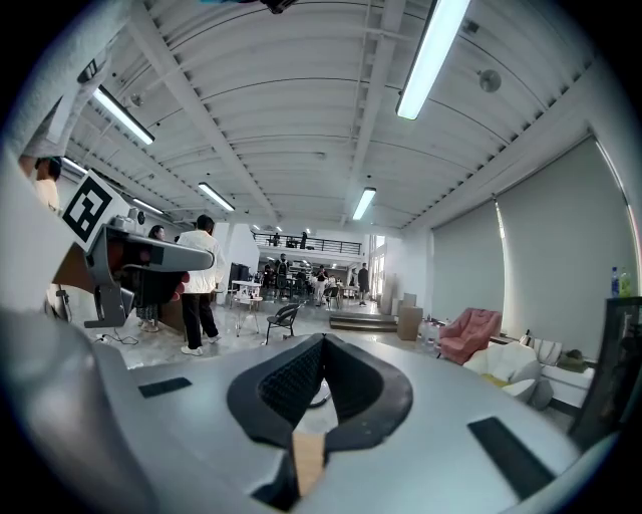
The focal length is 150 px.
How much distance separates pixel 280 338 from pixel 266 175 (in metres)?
2.947

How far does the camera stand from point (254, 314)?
11.380 feet

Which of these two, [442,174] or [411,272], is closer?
[442,174]

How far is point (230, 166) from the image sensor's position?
199.0cm

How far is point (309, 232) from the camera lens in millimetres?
5239

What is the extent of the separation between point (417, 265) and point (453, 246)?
1.062 metres

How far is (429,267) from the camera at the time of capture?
3019mm

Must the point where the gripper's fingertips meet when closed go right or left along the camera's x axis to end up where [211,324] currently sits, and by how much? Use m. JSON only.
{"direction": "left", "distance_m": 1.505}

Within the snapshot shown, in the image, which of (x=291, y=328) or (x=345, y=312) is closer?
(x=291, y=328)

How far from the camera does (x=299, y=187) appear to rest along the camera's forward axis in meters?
2.827

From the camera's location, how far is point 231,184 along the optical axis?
2774 mm

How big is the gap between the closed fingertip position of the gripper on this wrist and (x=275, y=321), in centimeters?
234.1

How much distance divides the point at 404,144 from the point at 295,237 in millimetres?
4151

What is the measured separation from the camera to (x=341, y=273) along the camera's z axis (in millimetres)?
5186

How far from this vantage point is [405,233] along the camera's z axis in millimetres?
4048

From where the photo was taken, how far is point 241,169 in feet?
7.057

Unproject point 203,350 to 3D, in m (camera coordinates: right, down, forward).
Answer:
(-1.543, 1.182, 1.470)

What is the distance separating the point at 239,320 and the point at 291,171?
116.45 inches

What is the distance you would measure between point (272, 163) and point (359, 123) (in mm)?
1472

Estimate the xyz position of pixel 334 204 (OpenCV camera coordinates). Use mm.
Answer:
(266, -1267, 3387)

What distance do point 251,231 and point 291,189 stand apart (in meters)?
3.034

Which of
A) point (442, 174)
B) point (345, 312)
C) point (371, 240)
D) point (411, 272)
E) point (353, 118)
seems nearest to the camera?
point (353, 118)

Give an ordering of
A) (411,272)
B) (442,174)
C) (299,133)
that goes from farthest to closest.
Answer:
(411,272) > (442,174) > (299,133)

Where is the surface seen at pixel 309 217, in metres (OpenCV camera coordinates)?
(-0.384, -1.181, 4.197)

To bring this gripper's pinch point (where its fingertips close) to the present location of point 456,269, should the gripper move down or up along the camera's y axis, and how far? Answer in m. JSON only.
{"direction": "down", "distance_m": 0.143}

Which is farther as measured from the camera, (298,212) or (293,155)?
(298,212)

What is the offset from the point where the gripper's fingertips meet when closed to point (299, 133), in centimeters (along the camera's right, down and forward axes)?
(-28.9, -163.3, 146.3)
